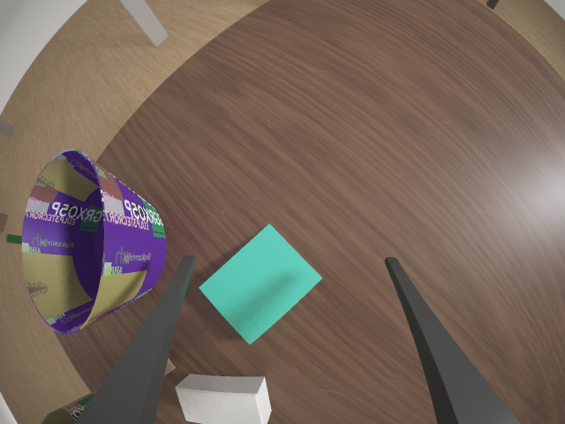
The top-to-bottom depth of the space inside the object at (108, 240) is 77 mm.
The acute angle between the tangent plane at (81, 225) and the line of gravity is 11 deg.
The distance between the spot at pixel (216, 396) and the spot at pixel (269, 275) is 97 mm.
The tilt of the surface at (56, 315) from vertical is 10 deg.
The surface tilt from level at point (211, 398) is 1 deg.
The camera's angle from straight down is 12 deg.
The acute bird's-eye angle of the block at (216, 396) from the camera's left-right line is 8 deg.
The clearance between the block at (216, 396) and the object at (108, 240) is 71 mm.
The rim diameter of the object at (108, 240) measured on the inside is 120 mm.
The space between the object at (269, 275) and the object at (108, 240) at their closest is 38 mm.
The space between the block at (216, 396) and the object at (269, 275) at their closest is 32 mm.
